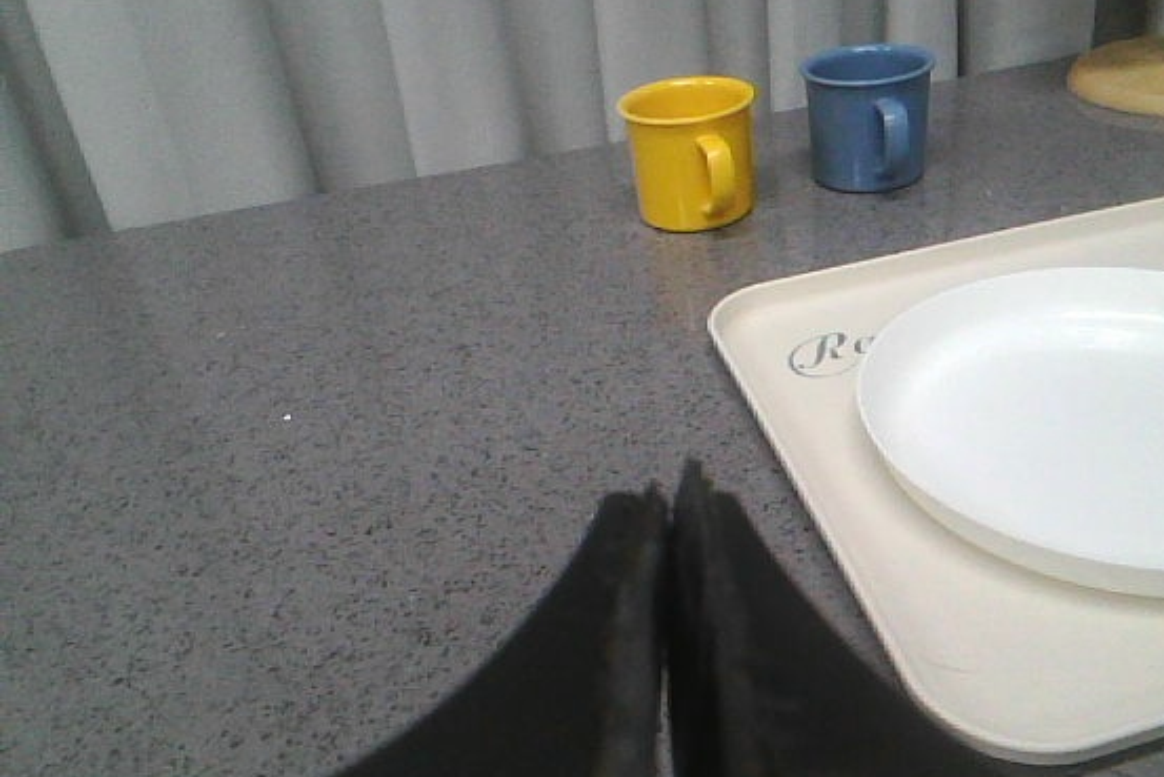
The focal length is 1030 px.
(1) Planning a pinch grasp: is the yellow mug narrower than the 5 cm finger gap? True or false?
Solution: false
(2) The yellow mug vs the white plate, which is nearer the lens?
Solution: the white plate
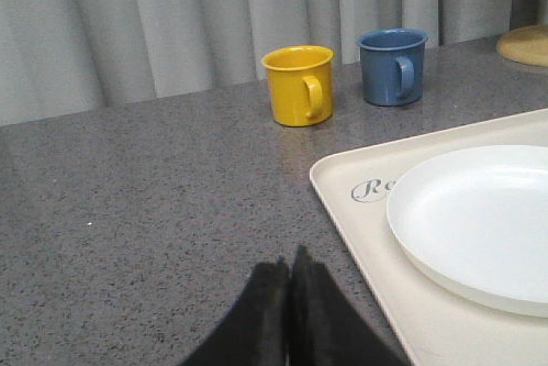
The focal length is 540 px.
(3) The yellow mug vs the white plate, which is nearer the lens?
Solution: the white plate
